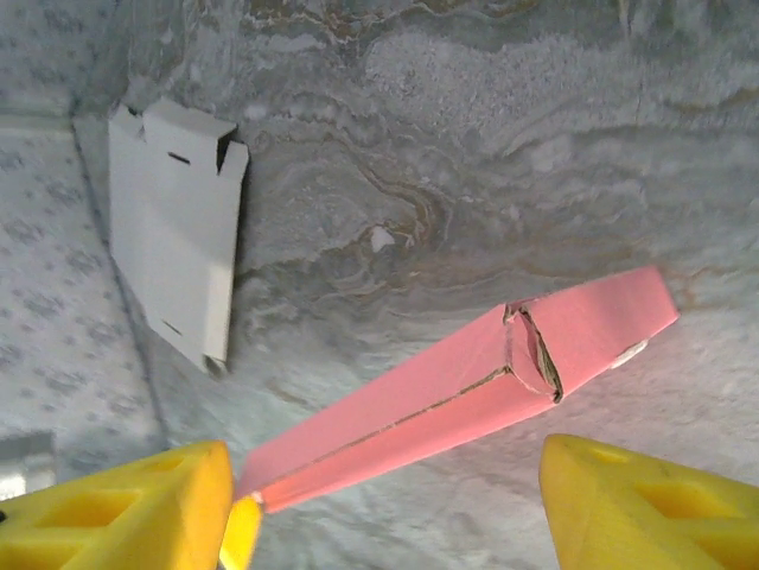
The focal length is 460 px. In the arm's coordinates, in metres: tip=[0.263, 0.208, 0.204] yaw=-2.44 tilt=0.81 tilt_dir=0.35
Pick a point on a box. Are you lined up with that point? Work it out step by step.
Box: at (474, 381)
Spot straight below the gripper: (500, 393)
Gap right in the picture: about -0.007 m
Gap up in the picture: about 0.002 m
Picture right, in the arm's axes = (cos(yaw), sin(yaw)) = (cos(-2.44), sin(-2.44)) = (-0.764, -0.645)
Picture up, in the arm's axes = (-sin(yaw), cos(yaw)) = (0.645, -0.764)
Move = gap right * picture right + gap up * picture up = -0.007 * (-0.764, -0.645) + 0.002 * (0.645, -0.764) = (0.007, 0.003) m
Target = tip + move = (0.263, 0.208) + (0.007, 0.003) = (0.270, 0.211) m
Distance to move = sqrt(0.007^2 + 0.003^2) = 0.008 m
Lined up (within 0.02 m)? 0.008 < 0.02, so yes
